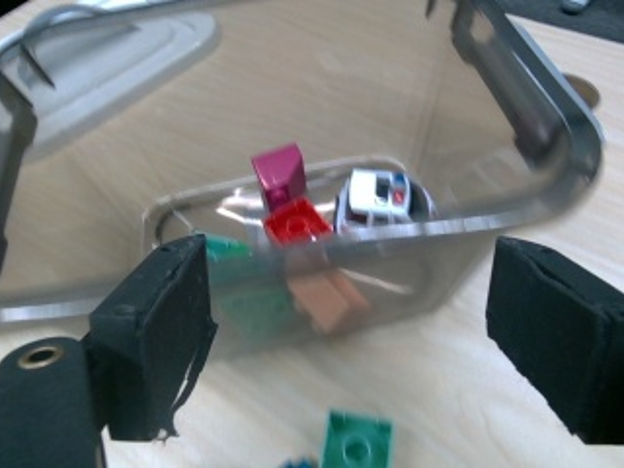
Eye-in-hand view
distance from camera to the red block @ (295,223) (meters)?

Seen from the camera, the red block @ (295,223) lies at a depth of 0.263 meters.

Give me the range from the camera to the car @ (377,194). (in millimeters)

The distance from the camera to the car @ (377,194) is 246 millimeters.

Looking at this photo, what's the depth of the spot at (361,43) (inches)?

The estimated depth of the spot at (361,43) from the camera is 9.5 inches.

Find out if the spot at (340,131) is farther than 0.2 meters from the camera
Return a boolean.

True

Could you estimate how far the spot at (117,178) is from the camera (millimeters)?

The spot at (117,178) is at a depth of 291 millimeters.

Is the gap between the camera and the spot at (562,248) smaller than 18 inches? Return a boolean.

True

